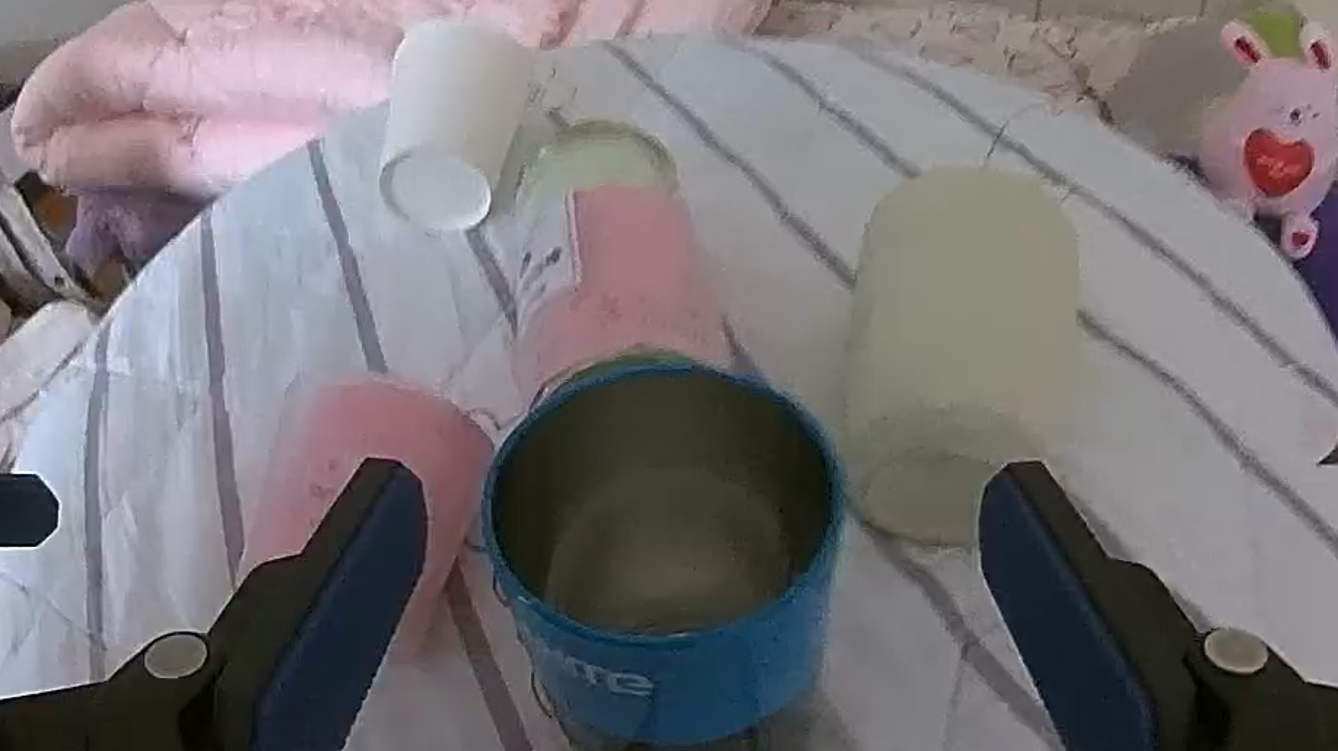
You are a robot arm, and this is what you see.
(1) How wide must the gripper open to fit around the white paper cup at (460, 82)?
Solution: 60 mm.
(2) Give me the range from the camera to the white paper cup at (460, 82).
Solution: 399 mm.
